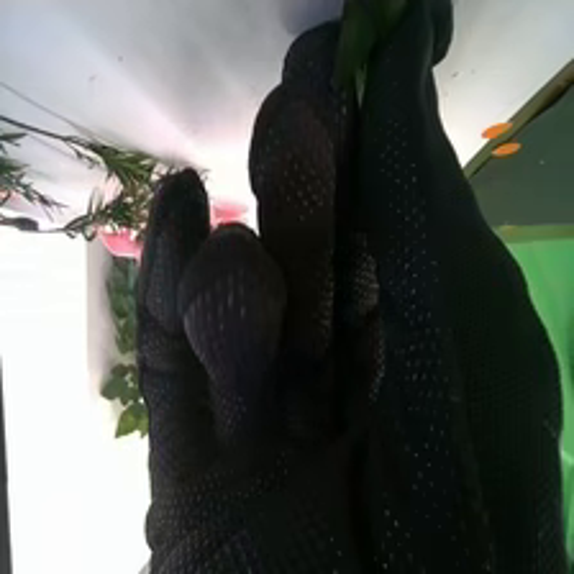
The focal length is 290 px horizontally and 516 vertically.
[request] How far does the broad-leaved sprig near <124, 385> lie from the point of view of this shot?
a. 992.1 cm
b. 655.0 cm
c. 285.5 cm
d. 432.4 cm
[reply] c.
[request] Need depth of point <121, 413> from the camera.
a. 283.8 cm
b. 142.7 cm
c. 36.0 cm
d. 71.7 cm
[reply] a.
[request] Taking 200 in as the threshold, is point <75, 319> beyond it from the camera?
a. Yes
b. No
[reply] b.
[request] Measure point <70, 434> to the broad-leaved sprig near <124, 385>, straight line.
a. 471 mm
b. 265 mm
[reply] a.
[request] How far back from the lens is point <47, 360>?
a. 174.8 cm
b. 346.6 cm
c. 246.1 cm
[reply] c.
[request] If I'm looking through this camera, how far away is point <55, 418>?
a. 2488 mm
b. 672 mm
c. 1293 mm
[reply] a.
